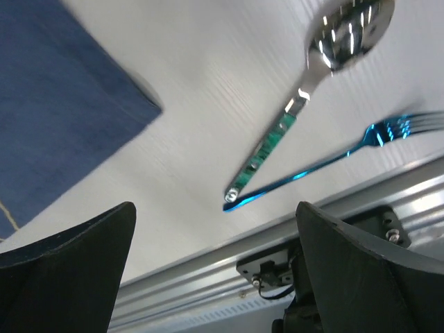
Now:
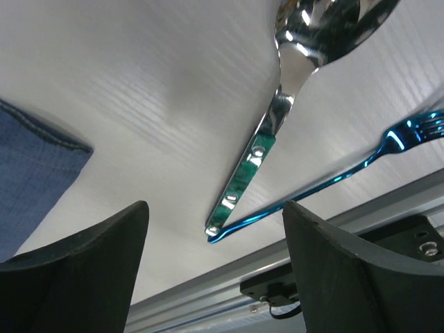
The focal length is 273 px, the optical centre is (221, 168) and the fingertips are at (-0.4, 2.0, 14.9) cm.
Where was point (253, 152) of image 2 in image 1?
[278, 127]
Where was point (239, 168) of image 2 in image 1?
[266, 138]
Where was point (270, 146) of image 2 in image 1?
[291, 125]
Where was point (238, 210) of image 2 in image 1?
[253, 181]
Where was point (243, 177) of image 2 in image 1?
[266, 147]
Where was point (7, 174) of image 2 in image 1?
[92, 120]
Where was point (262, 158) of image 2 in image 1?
[283, 133]
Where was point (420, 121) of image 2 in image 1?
[392, 123]
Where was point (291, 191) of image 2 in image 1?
[293, 170]
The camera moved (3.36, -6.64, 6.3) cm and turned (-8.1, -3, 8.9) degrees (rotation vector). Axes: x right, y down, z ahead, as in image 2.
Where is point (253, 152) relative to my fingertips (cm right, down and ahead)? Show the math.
Same point in image 1: (278, 127)
Lens distortion: small
With the camera's turn undone = (278, 127) rotated by (8.1, 3, -8.9) degrees = (285, 76)
Disparity in y = 76 - 152 = -76 px
Pixels from centre = 76 - 168 = -92 px
Depth = (focal length · move down - pixels from centre · move ahead) / disparity = (273 · (-6.64) - (-92) · 6.3) / (-76) = (-1812.72 - (-579.6)) / (-76) = -1233.12 / (-76) = 16.2 cm
Right of the camera = (x - centre x) · depth / focal length = (253 - 221) · 16.2 / 273 = 1.9 cm
Down from the camera = (y - centre y) · depth / focal length = (152 - 168) · 16.2 / 273 = -0.9 cm
From the fingertips = (right, down, depth) - fingertips = (1.9, -0.9, 16.2) - (-0.4, 2.0, 14.9) = (2.3, -2.9, 1.3) cm
Would the fingertips close on that exact spot? no
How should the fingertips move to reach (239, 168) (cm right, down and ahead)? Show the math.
Same point in image 1: (266, 138)
Lens distortion: small
With the camera's turn undone = (266, 138) rotated by (8.1, 3, -8.9) degrees = (274, 90)
Disparity in y = 90 - 168 = -78 px
Pixels from centre = 90 - 168 = -78 px
Depth = (focal length · move down - pixels from centre · move ahead) / disparity = (273 · (-6.64) - (-78) · 6.3) / (-78) = (-1812.72 - (-491.4)) / (-78) = -1321.32 / (-78) = 16.9 cm
Right of the camera = (x - centre x) · depth / focal length = (239 - 221) · 16.9 / 273 = 1.1 cm
Down from the camera = (y - centre y) · depth / focal length = (168 - 168) · 16.9 / 273 = 0.0 cm
From the fingertips = (right, down, depth) - fingertips = (1.1, 0.0, 16.9) - (-0.4, 2.0, 14.9) = (1.5, -2.0, 2.0) cm
Would the fingertips close on that exact spot? no
